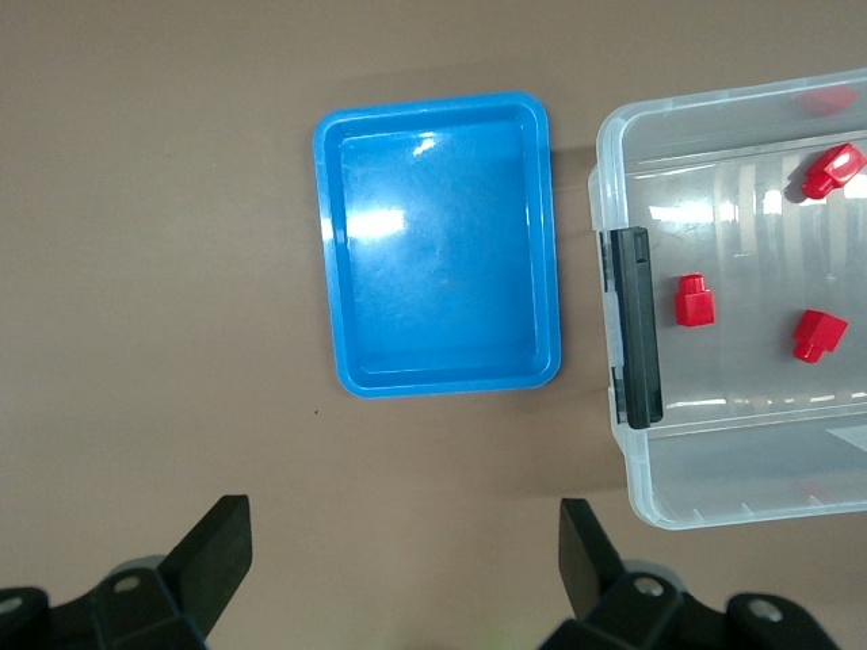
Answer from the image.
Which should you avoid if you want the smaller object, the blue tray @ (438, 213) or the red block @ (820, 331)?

The blue tray.

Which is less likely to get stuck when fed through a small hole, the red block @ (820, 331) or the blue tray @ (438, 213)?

The red block.

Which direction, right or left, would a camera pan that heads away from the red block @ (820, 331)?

Left.

